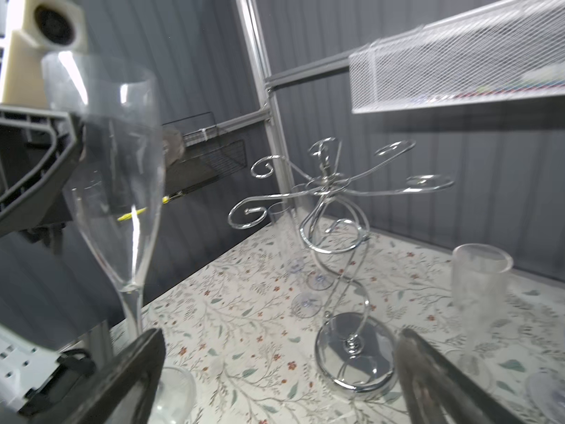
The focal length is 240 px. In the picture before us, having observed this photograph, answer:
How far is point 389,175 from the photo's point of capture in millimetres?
665

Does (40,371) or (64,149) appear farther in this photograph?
(40,371)

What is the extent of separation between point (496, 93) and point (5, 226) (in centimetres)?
52.6

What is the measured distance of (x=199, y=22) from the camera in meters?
0.690

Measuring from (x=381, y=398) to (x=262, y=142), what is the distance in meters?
0.785

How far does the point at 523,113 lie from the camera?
16.52 inches

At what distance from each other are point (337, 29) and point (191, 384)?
2.701 ft

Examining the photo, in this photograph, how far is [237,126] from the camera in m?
0.811

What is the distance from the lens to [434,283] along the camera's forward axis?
0.528m

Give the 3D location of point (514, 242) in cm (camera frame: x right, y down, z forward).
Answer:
(49.8, 6.0, 51.6)

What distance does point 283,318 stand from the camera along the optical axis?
21.51 inches

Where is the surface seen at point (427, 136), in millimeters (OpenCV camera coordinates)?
(335, -165, 550)

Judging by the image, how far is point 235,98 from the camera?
80.8 centimetres

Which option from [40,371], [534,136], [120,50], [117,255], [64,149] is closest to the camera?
[64,149]

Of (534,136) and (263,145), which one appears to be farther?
(263,145)

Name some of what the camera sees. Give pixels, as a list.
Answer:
- wine glass rack [355, 361]

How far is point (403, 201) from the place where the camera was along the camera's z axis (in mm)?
670

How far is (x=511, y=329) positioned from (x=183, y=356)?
62.8 centimetres
